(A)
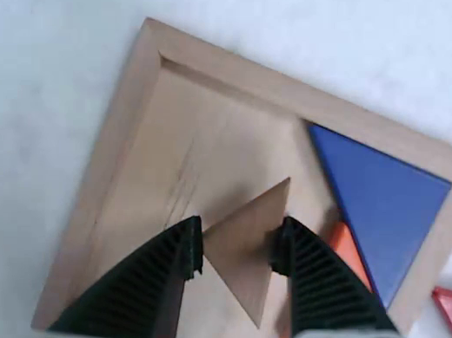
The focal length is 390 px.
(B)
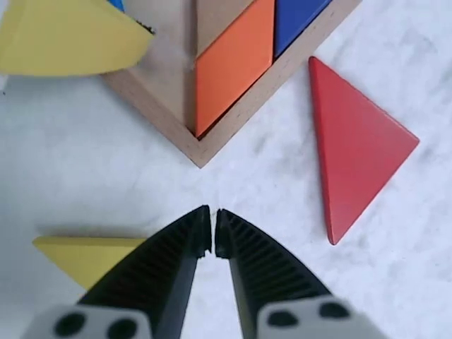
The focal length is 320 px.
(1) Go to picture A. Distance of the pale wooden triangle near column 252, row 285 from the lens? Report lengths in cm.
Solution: 11.8 centimeters
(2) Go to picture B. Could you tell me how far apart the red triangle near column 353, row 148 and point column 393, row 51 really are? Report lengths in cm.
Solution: 5.2 centimeters
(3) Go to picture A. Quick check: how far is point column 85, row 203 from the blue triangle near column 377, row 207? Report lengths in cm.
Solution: 10.2 centimeters
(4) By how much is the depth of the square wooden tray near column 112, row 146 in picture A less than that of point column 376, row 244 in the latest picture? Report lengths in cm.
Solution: 4.2 centimeters
